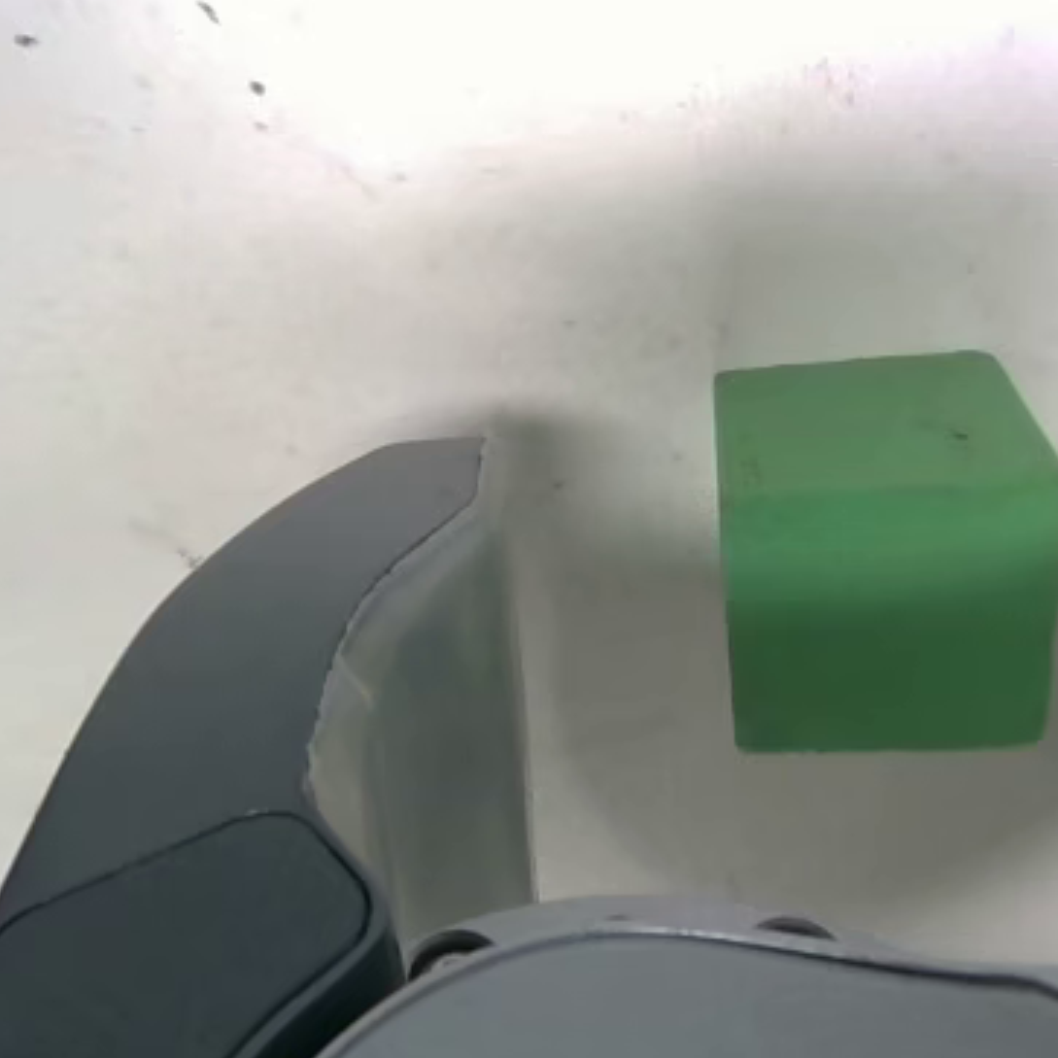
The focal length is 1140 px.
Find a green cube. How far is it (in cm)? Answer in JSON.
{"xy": [893, 488], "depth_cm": 13.1}
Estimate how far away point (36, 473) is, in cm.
19.7
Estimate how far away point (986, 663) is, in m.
0.140
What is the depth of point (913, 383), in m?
0.154
